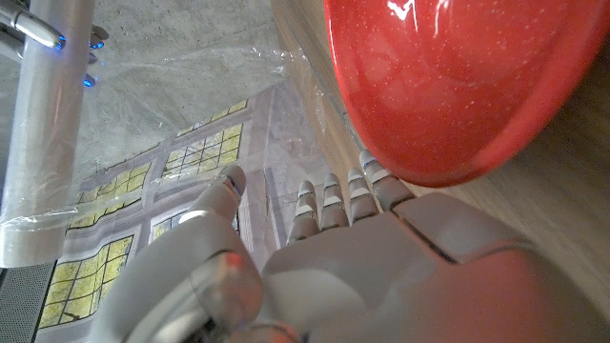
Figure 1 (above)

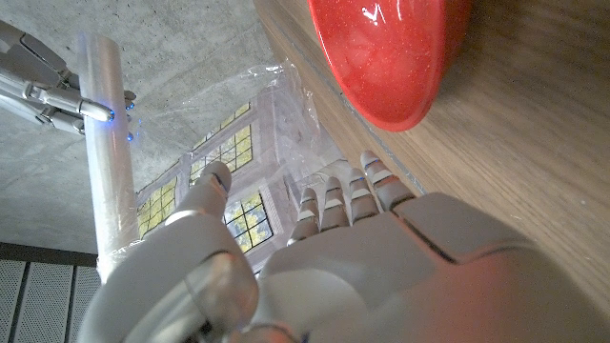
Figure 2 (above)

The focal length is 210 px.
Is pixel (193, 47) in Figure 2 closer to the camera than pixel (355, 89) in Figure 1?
No
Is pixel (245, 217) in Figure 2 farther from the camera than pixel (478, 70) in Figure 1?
Yes
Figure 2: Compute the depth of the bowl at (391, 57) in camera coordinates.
7.8 inches
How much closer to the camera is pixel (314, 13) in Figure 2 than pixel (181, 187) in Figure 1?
18.5 inches
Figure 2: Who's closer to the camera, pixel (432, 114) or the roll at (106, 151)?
Pixel (432, 114)
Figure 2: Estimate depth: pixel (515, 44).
4.8 inches
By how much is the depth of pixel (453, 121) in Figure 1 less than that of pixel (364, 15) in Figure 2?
3.4 inches
